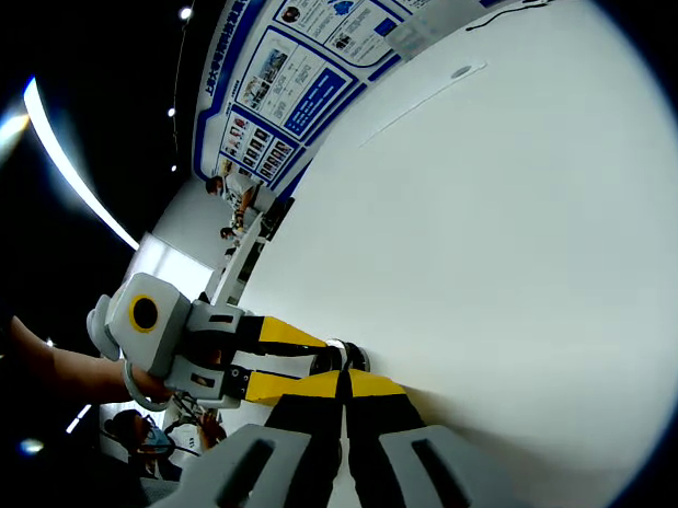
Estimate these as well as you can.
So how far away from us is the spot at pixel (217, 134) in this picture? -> 2.76 m
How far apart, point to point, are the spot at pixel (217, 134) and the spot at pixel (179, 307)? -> 3.60 m
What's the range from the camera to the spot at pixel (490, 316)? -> 0.09 m
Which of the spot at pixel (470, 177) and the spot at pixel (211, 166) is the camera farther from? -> The spot at pixel (211, 166)
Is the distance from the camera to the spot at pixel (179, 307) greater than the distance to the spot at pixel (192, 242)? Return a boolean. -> False
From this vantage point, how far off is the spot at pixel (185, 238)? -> 3.71 m
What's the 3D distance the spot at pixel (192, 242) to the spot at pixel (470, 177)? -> 4.60 m
